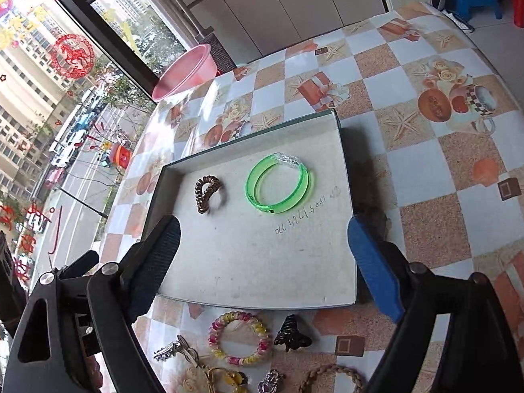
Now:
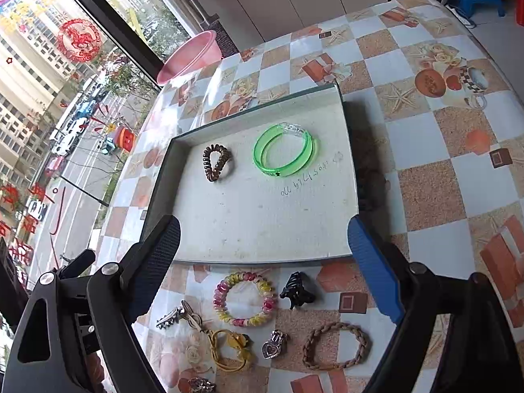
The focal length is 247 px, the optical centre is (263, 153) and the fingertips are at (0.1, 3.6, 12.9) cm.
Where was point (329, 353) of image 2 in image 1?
out of view
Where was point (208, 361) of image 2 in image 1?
out of view
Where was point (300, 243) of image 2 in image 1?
[295, 284]
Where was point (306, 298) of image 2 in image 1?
[301, 342]
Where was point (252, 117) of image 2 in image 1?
[244, 145]
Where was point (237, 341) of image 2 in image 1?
[233, 378]
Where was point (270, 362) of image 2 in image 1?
out of view
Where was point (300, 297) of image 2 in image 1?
[295, 341]
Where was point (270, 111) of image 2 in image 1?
[263, 139]
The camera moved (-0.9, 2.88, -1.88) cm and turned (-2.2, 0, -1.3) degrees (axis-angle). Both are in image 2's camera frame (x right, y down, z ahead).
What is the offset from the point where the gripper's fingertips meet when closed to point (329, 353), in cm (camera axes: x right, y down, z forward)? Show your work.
Same point in image 1: out of view, so can't triangulate
Depth: about 15.8 cm
Right of the camera: about 5.8 cm
Down from the camera: about 17.7 cm
Offset = (right, down, depth) - fingertips = (5.8, 17.7, 15.8) - (0.1, 3.6, 12.9) = (5.7, 14.1, 2.9) cm
If I closed now, would that point be between the fingertips? no
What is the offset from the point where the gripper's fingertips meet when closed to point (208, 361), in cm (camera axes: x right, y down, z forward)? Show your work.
Same point in image 1: out of view, so can't triangulate
Depth: about 19.7 cm
Right of the camera: about -6.2 cm
Down from the camera: about 23.3 cm
Offset = (right, down, depth) - fingertips = (-6.2, 23.3, 19.7) - (0.1, 3.6, 12.9) = (-6.3, 19.7, 6.8) cm
If I closed now, would that point be between the fingertips? no
